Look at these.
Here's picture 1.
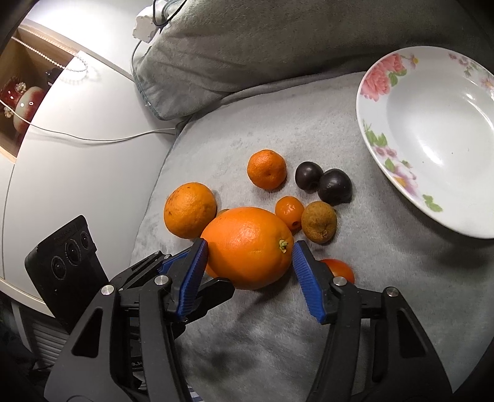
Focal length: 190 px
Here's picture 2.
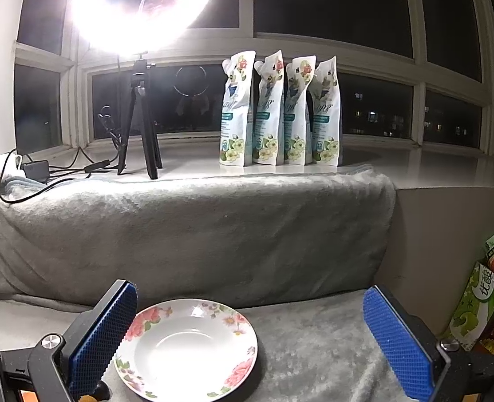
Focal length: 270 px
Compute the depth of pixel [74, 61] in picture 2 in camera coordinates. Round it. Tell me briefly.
Maybe 0.85 m.
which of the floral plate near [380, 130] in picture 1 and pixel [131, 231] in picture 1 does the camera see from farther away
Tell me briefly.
It would be pixel [131, 231] in picture 1.
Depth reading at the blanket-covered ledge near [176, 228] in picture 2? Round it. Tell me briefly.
Depth: 0.35 m.
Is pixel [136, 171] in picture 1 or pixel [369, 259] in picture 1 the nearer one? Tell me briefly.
Pixel [369, 259] in picture 1 is closer to the camera.
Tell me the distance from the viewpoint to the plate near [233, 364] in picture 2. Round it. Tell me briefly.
It's roughly 0.28 m from the lens.
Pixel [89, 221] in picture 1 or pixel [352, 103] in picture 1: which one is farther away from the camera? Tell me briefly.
I'd go with pixel [89, 221] in picture 1.
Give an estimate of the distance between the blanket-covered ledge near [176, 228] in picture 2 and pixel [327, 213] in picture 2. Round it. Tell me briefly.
They're about 0.21 m apart.
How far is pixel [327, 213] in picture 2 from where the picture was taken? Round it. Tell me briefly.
It's about 0.38 m away.
